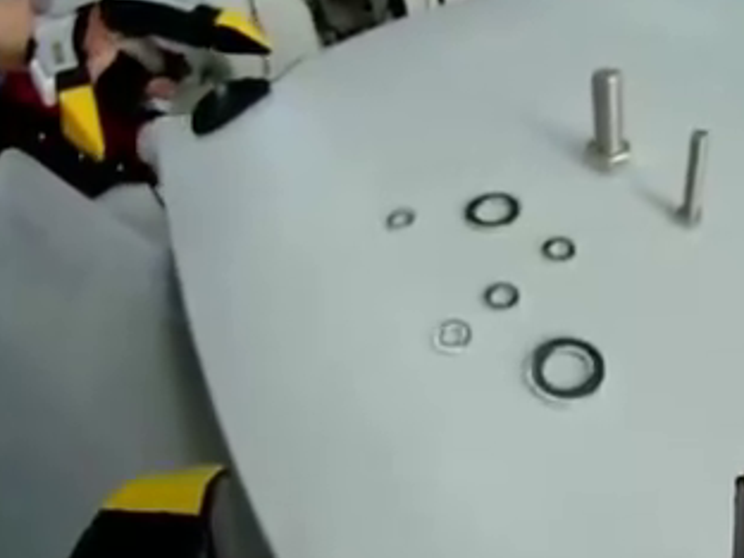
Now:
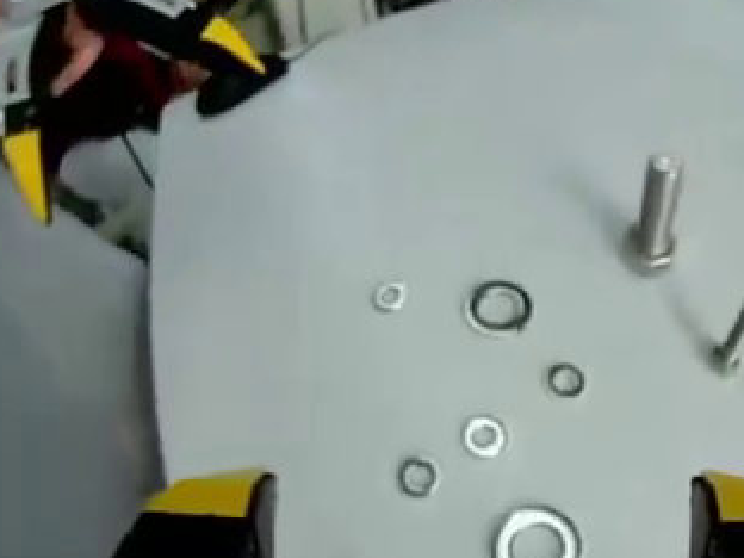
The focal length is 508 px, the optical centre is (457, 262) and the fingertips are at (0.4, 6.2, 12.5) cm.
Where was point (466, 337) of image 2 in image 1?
[469, 234]
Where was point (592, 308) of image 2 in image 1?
[569, 199]
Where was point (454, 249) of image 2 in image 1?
[445, 177]
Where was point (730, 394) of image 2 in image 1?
[697, 242]
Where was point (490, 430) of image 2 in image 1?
[504, 293]
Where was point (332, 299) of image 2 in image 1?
[350, 229]
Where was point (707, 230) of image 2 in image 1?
[656, 132]
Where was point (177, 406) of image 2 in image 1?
[220, 337]
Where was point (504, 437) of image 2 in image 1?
[517, 296]
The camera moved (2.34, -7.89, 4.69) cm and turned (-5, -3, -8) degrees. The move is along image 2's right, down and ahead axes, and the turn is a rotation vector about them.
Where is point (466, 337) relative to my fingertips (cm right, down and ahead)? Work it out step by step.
Same point in image 1: (469, 234)
Lens distortion: small
With the camera's turn undone = (469, 234) rotated by (5, 3, 8) degrees = (503, 193)
Shift in y = 193 − 337 = -144 px
Pixels from centre = 193 − 262 = -69 px
Depth = (focal length × move down − pixels from centre × move ahead) ÷ shift = (508 × (-7.89) − (-69) × 4.69) ÷ (-144) = (-4008.12 − (-323.61)) ÷ (-144) = -3684.51 ÷ (-144) = 25.6 cm
Right of the camera = (x − centre x) × depth ÷ focal length = (466 − 457) × 25.6 ÷ 508 = 0.5 cm
Down from the camera = (y − centre y) × depth ÷ focal length = (337 − 262) × 25.6 ÷ 508 = 3.8 cm
Offset = (right, down, depth) − fingertips = (0.5, 3.8, 25.6) − (0.4, 6.2, 12.5) = (0.1, -2.4, 13.1) cm
Between the fingers? no
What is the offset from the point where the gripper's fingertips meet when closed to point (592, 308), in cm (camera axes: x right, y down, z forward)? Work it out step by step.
Same point in image 1: (569, 199)
Lens distortion: small
With the camera's turn undone = (569, 199) rotated by (5, 3, 8) degrees = (610, 171)
Shift in y = 171 − 308 = -137 px
Pixels from centre = 171 − 262 = -91 px
Depth = (focal length × move down − pixels from centre × move ahead) ÷ shift = (508 × (-7.89) − (-91) × 4.69) ÷ (-137) = (-4008.12 − (-426.79)) ÷ (-137) = -3581.33 ÷ (-137) = 26.1 cm
Right of the camera ≈ 7.1 cm
Down from the camera ≈ 2.5 cm
Offset = (right, down, depth) − fingertips = (7.1, 2.5, 26.1) − (0.4, 6.2, 12.5) = (6.7, -3.7, 13.6) cm
Between the fingers? no
